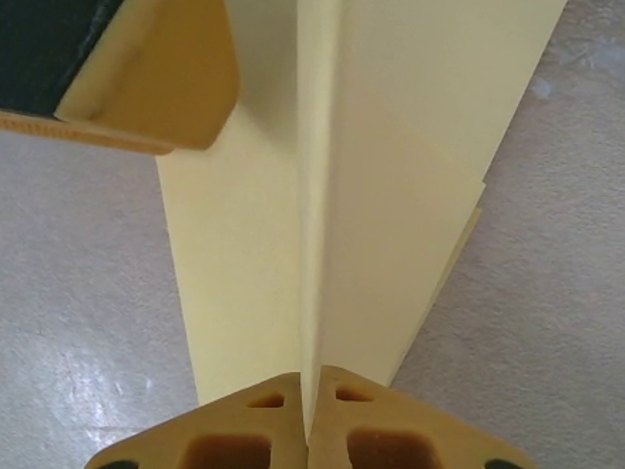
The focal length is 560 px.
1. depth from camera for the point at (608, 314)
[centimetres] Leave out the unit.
11.2
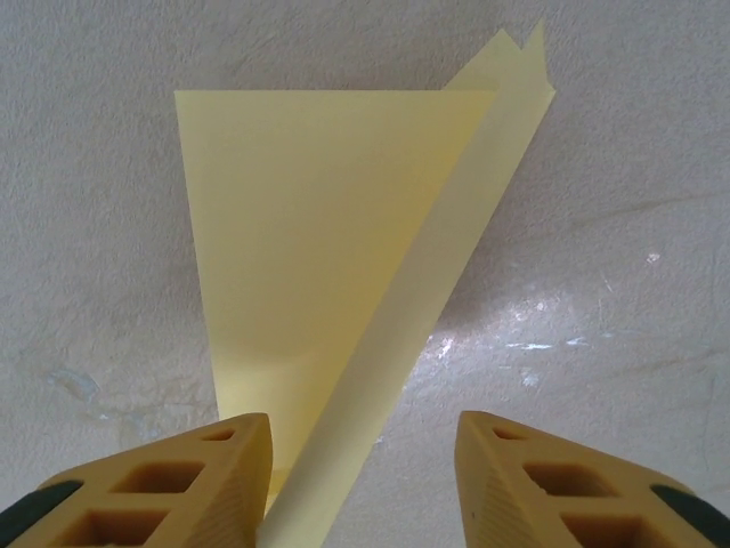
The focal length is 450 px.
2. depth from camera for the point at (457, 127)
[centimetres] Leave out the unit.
10.0
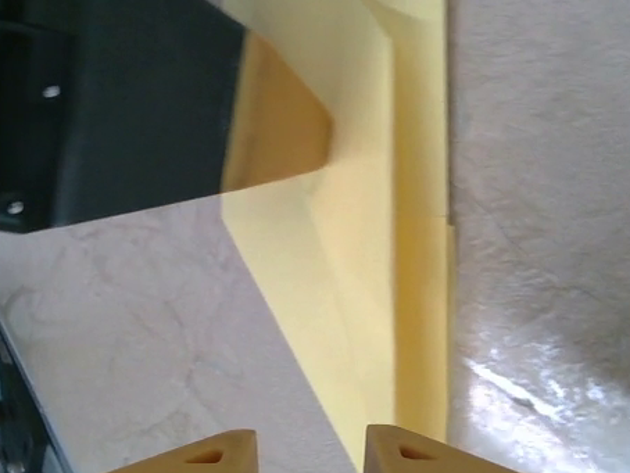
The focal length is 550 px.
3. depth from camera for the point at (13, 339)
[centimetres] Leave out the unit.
40.3
